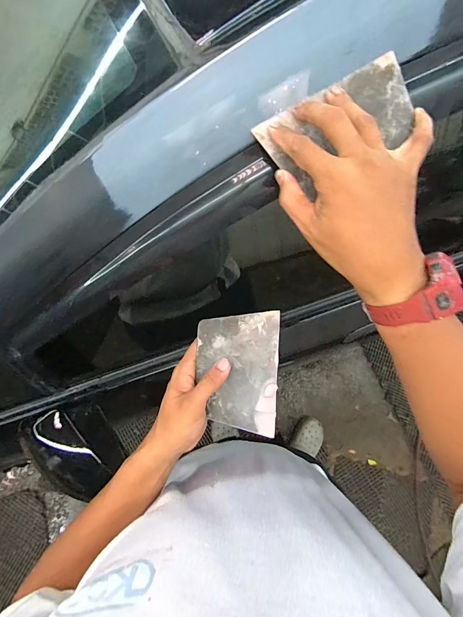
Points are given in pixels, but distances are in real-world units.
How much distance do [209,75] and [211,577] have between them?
1.362ft

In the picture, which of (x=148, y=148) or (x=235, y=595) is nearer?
(x=235, y=595)

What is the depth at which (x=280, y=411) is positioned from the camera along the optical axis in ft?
5.307

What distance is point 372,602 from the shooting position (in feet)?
0.811

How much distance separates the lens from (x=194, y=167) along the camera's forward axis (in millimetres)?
323

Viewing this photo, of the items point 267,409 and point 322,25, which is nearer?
point 322,25

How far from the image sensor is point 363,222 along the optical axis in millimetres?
262

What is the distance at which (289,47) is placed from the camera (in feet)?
0.920

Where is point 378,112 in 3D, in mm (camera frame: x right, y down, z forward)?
(138, -185, 298)

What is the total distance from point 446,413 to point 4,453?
94.6cm

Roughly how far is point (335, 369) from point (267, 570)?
136.6 cm

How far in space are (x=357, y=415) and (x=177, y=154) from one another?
1.480 m

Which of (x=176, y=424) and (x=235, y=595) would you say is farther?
(x=176, y=424)

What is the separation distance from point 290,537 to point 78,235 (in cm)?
35.8

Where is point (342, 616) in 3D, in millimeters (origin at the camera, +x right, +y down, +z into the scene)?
(74, 204, 236)

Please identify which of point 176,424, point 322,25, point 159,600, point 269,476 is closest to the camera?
point 159,600

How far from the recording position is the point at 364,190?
0.254m

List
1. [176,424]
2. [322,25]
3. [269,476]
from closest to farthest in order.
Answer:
[322,25]
[176,424]
[269,476]

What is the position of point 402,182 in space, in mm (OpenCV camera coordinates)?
(141, -105, 268)

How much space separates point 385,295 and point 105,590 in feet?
1.041

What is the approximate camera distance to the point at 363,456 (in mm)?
1440

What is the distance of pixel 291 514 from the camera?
0.343 metres

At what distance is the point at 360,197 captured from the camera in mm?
256
